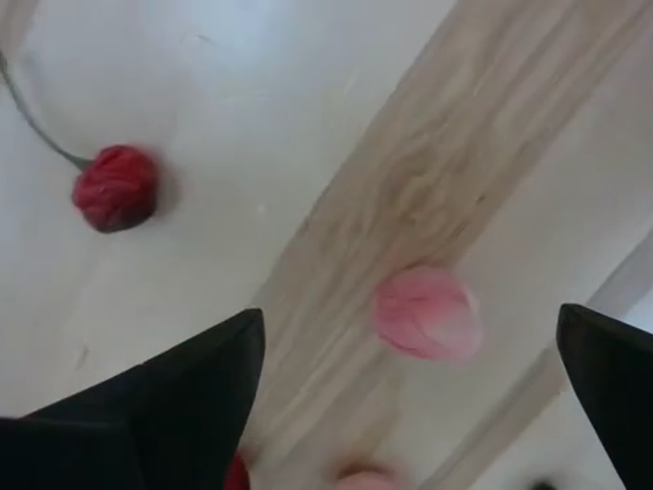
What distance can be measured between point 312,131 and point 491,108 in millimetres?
50

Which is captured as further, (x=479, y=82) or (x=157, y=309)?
(x=157, y=309)

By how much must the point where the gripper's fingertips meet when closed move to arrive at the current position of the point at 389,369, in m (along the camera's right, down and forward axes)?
(0.000, 0.021, 0.036)

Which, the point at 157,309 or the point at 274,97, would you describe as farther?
the point at 157,309

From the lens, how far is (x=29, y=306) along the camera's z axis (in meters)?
0.14

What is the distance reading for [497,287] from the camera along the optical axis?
134mm

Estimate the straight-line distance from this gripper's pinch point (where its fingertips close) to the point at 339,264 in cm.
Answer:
3.5

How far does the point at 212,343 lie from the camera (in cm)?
8.6

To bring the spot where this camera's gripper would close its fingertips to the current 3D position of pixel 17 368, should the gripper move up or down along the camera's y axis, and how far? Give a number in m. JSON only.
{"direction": "down", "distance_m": 0.020}

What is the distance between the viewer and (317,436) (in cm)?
15.3

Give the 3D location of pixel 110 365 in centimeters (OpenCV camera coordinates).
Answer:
(-7.0, 3.9, 15.0)

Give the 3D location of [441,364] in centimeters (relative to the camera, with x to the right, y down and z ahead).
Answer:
(3.8, 3.9, 14.2)

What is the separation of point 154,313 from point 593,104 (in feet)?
0.47

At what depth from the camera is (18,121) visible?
129 millimetres

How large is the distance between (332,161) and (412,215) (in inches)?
1.11

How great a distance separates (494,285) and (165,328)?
0.344 feet

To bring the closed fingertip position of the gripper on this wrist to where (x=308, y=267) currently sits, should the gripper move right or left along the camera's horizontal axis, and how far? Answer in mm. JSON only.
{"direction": "left", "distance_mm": 26}

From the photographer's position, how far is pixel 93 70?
0.12 m

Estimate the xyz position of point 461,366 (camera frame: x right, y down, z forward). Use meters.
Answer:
(0.045, 0.041, 0.142)

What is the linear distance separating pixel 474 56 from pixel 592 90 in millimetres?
35

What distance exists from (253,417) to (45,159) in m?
0.10

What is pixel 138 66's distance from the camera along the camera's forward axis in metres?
0.12

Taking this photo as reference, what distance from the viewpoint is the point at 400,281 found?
129 mm

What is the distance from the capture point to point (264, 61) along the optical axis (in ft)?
0.39

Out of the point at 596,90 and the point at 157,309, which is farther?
the point at 157,309
